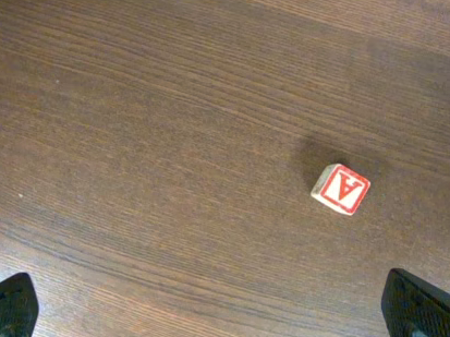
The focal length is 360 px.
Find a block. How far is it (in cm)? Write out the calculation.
Position in the image: (340, 188)
Edge pixels: (330, 206), (351, 170)
Apparent size = sqrt((351 - 330)**2 + (206 - 170)**2) = 42 px
Physical size ~ 3.2 cm
Depth = focal length * physical size / apparent size = 360 * 3.2 / 42 = 27.4 cm
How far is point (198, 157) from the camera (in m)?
0.310
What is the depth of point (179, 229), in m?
0.307
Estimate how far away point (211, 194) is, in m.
0.307
